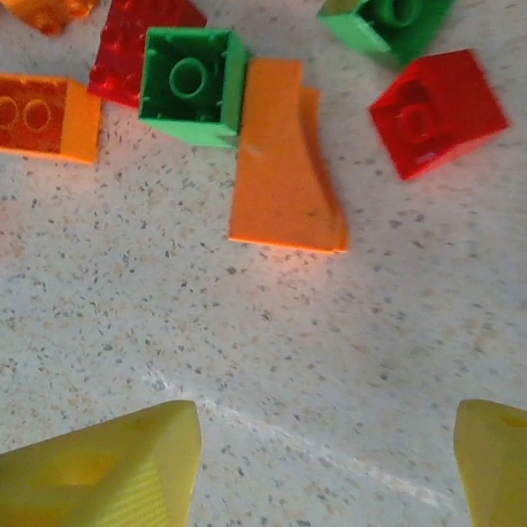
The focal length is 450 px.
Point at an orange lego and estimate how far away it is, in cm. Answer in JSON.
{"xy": [24, 115], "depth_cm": 18.6}
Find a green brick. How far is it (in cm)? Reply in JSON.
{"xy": [196, 67], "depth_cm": 15.0}
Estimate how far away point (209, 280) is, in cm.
19.4
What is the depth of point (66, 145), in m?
0.18
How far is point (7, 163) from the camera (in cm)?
21.4
